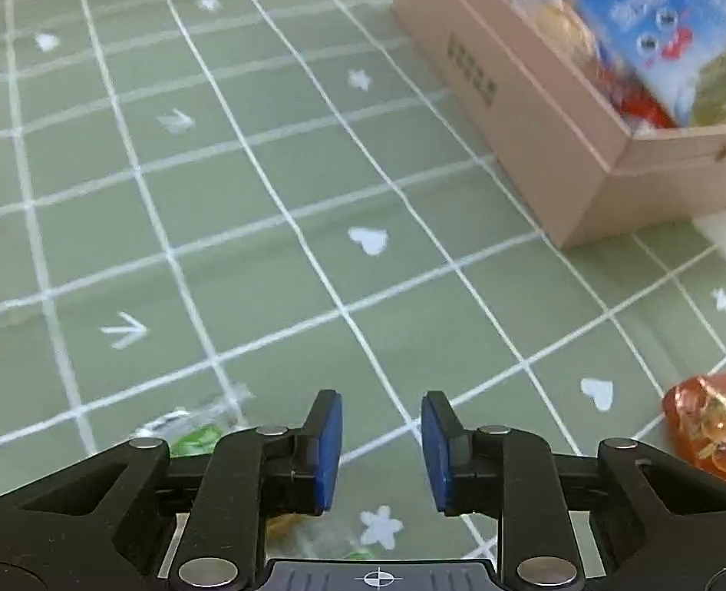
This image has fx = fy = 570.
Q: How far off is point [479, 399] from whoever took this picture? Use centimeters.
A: About 19.9cm.
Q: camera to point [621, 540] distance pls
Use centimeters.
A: About 7.3cm.
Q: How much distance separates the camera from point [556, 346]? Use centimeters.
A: About 21.5cm.
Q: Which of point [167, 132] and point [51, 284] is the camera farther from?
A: Point [167, 132].
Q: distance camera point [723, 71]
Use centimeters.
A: About 25.7cm.
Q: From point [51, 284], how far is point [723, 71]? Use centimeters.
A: About 34.6cm.
